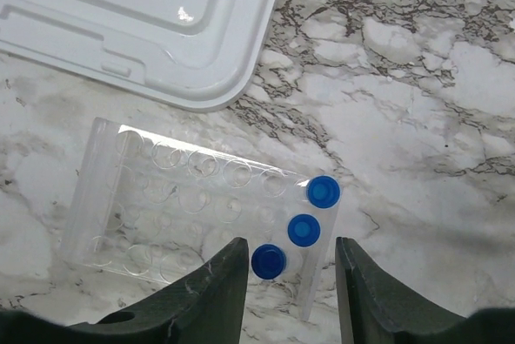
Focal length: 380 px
how far the white lid at (163, 41) from gripper fingers
I need it in inches. No need to be exact. -> 6 in
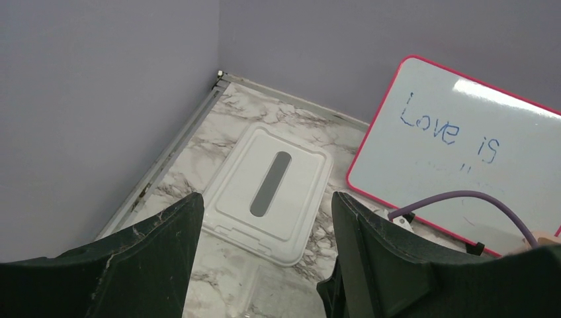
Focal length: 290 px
how far the white lid from gripper fingers
I need it in inches. No need to be exact. -> 17 in
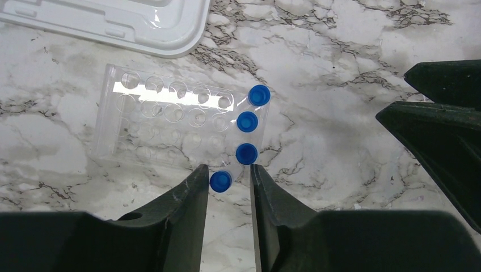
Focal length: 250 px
how far the white lid from gripper fingers
I need it in inches. No need to be exact. -> 6 in
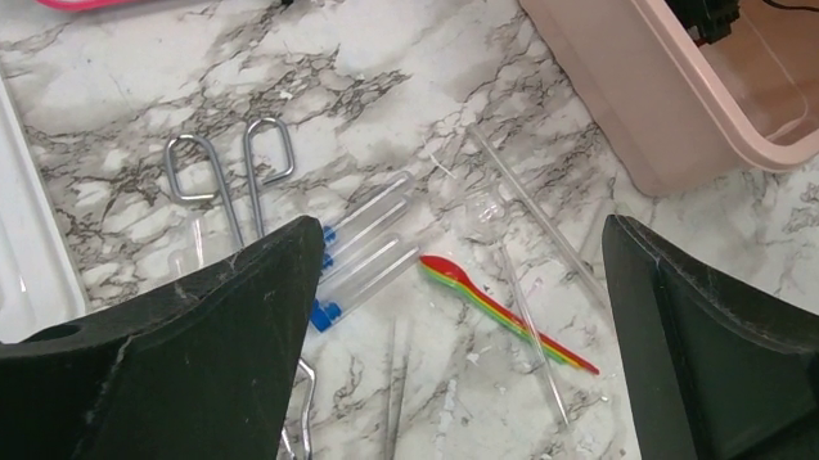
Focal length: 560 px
how far the white lid at (12, 292) from gripper fingers
I need it in inches. No need to be exact. -> 12 in
